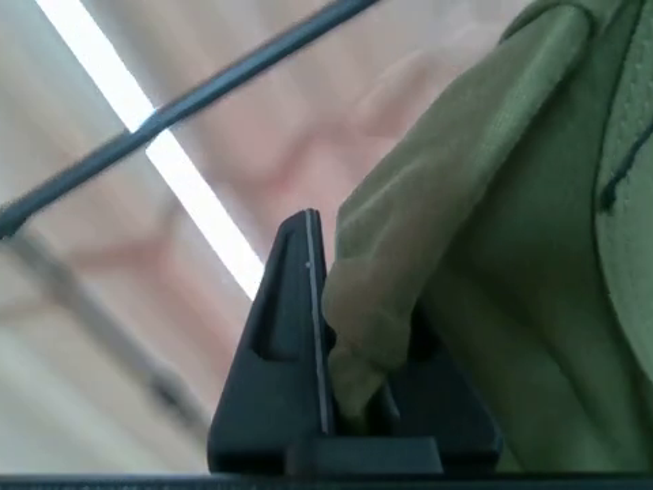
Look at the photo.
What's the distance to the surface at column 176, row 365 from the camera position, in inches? ~30.3 in
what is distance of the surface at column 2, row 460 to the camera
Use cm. ~78.1 cm
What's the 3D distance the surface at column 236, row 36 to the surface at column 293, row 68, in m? ~0.088 m
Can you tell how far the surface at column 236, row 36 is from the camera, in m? ~0.569 m
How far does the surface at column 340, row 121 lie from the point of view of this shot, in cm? ~65.9 cm
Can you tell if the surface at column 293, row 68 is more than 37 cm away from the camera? yes
